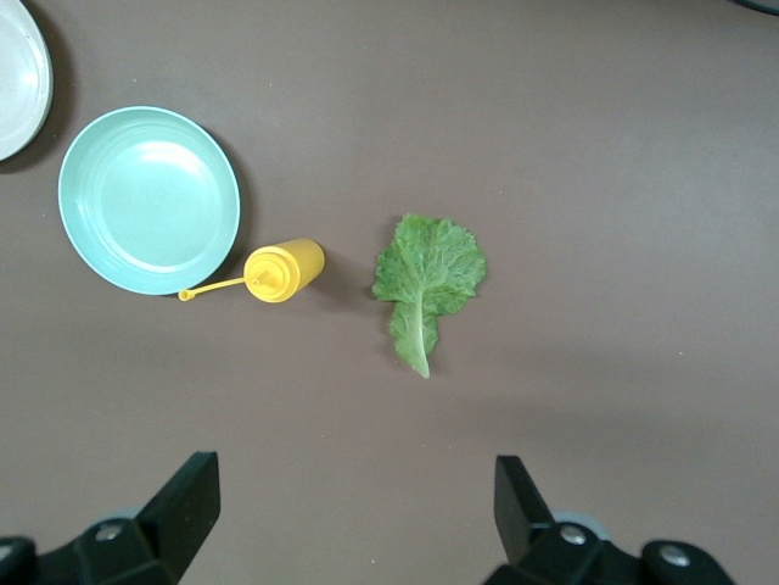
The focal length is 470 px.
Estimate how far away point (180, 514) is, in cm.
12.2
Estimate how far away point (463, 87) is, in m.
0.49
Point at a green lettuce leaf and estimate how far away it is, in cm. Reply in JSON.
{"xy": [431, 268], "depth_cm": 50.8}
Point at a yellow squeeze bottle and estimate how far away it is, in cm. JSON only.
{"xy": [276, 271], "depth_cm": 37.9}
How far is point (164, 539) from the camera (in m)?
0.12
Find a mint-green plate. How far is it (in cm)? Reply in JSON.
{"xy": [150, 204], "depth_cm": 52.1}
